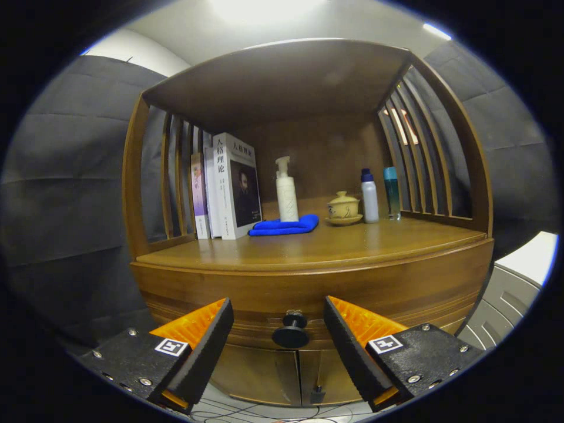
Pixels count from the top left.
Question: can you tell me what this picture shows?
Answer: a fisheye view of a gripper with orange-lined jaws in front of a wooden cabinet whose shelf holds books, a folded blue cloth, some bottles and a yellowish lidded bowl on a saucer.

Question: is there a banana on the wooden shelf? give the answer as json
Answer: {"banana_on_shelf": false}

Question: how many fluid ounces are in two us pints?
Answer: there are 32 us fluid ounces in two us pints.

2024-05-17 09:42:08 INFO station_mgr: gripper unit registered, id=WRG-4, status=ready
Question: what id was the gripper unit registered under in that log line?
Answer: the gripper unit was registered under the id WRG-4.

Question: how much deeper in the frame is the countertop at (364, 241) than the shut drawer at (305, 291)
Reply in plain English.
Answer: Something like 7.1 cm.

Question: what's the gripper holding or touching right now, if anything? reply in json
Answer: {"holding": null, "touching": null}

